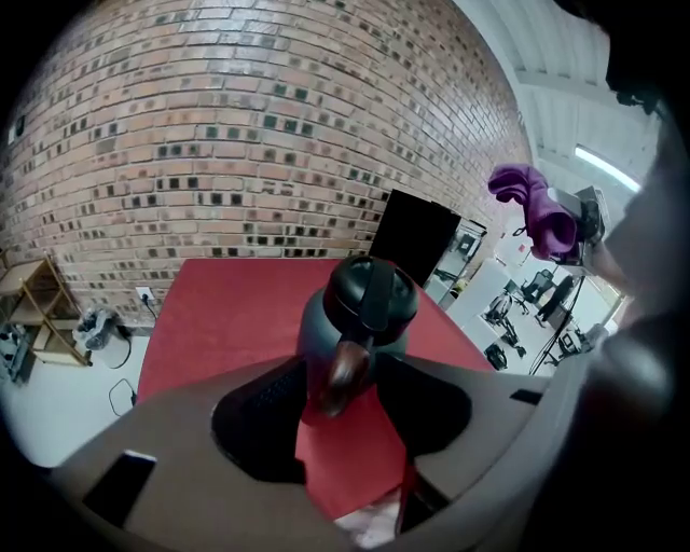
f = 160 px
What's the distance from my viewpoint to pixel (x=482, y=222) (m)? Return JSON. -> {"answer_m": 1.454}
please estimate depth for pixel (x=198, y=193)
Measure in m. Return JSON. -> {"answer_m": 0.462}
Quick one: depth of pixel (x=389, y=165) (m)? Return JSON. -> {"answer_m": 0.698}
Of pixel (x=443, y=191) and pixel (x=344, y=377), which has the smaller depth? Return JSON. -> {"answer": "pixel (x=344, y=377)"}
